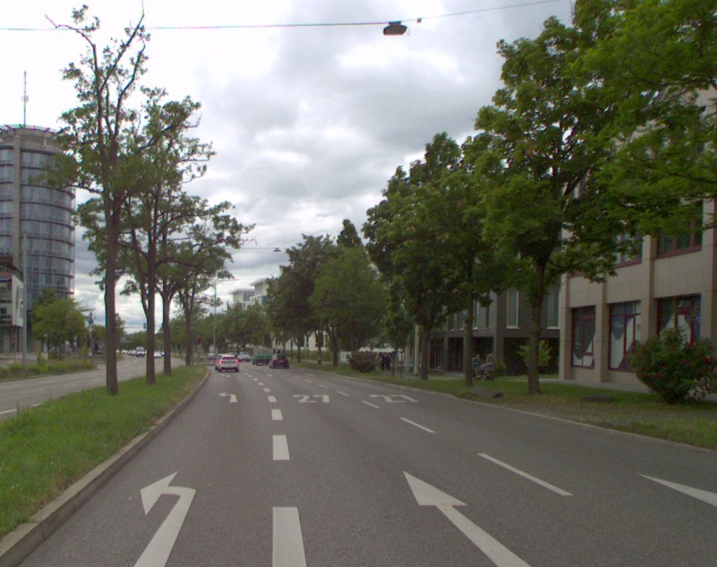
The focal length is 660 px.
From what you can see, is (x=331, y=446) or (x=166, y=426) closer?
(x=331, y=446)

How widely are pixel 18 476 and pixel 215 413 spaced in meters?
10.8

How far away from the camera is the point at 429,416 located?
16.5m

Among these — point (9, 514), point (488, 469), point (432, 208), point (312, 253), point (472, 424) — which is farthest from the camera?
point (312, 253)

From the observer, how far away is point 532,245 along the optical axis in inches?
905

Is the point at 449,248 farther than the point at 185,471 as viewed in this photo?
Yes

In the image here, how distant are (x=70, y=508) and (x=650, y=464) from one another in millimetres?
7580

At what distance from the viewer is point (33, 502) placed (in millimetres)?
5229

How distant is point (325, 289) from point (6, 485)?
1790 inches

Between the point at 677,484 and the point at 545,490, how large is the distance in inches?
68.0

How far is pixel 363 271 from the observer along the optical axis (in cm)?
5013

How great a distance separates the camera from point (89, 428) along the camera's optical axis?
9.82 meters

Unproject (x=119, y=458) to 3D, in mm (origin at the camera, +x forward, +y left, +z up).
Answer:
(8332, 3235, -2311)

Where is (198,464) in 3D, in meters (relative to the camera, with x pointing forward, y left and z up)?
(8.58, 2.20, -2.42)

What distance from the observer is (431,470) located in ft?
28.2

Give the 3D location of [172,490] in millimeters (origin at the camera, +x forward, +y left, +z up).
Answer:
(6801, 2038, -2217)

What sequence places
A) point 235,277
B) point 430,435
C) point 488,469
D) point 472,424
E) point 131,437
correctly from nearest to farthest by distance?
point 488,469, point 131,437, point 430,435, point 472,424, point 235,277

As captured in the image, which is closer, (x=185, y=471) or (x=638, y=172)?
(x=185, y=471)

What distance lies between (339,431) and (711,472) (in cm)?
617

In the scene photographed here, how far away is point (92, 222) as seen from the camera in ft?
85.4

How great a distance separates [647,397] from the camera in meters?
21.4

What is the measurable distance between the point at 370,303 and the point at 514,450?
3873cm

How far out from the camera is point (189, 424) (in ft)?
45.0
